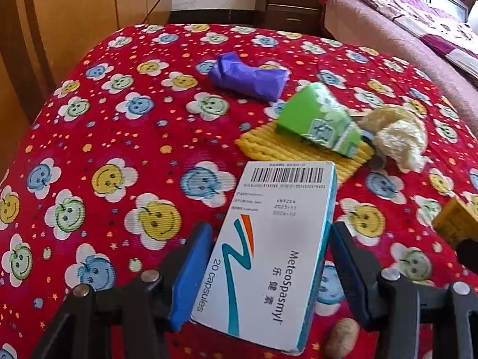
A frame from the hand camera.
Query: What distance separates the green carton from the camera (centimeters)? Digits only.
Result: 18.6
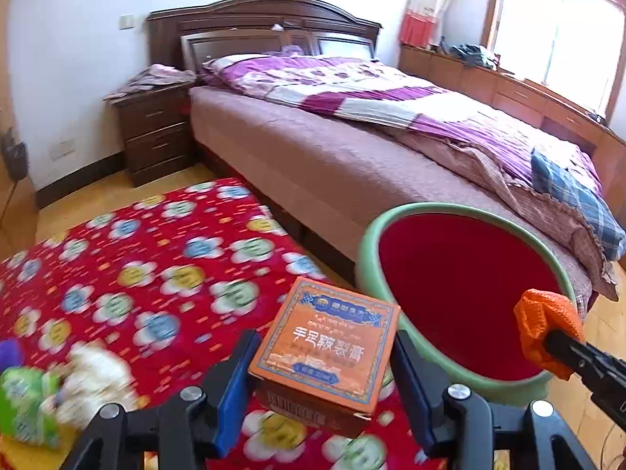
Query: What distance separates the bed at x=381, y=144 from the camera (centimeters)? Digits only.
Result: 83.6
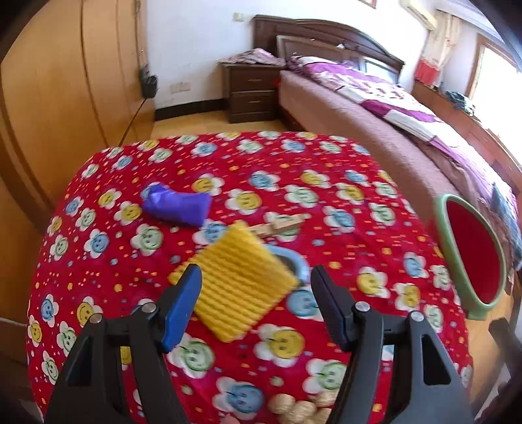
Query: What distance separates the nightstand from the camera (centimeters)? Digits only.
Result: 137.0
